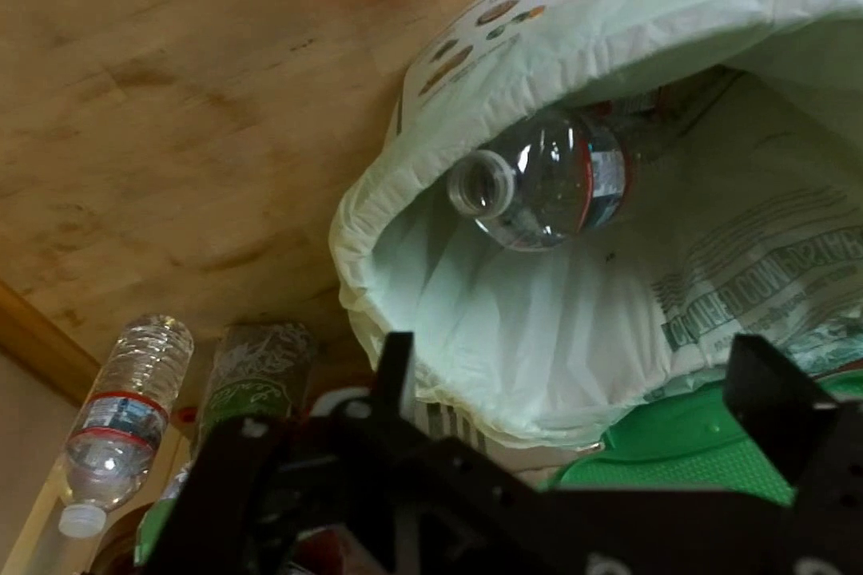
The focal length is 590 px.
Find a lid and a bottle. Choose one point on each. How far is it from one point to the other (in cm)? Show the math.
Lid: at (82, 520), depth ≈ 41.2 cm
Bottle: at (114, 438), depth ≈ 44.5 cm
Offset across the image ≈ 5.0 cm
Depth offset = 44.5 - 41.2 = 3.3 cm
Distance = √(offset across the image² + depth offset²) = √(5.0² + 3.3²) = 6.0 cm
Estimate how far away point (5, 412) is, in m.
1.703
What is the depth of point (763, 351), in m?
0.144
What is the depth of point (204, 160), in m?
0.451
